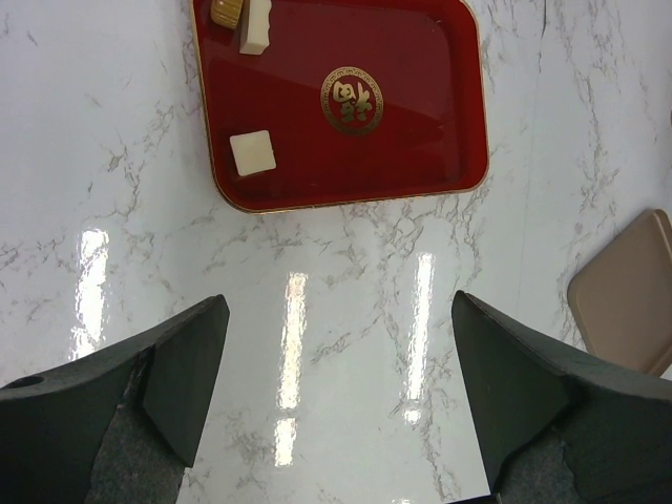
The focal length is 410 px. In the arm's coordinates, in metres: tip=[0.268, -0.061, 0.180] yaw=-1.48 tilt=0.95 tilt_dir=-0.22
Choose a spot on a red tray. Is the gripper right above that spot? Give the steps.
Red tray: pixel (400, 133)
Where the gripper would land: (250, 280)
Gap right in the image ~ 0.125 m
Gap up in the image ~ 0.121 m
Image right, in the arm's axes = (cos(yaw), sin(yaw)) = (cos(-1.48), sin(-1.48)) = (0.091, -0.996)
Image up, in the arm's axes = (-sin(yaw), cos(yaw)) = (0.996, 0.091)
Move = gap right * image right + gap up * image up = 0.125 * (0.091, -0.996) + 0.121 * (0.996, 0.091) = (0.132, -0.113) m
Goal = tip + move = (0.268, -0.061) + (0.132, -0.113) = (0.400, -0.174) m
Distance to move = sqrt(0.132**2 + (-0.113)**2) = 0.174 m
Lined up (within 0.02 m)? 0.174 >= 0.02, so no
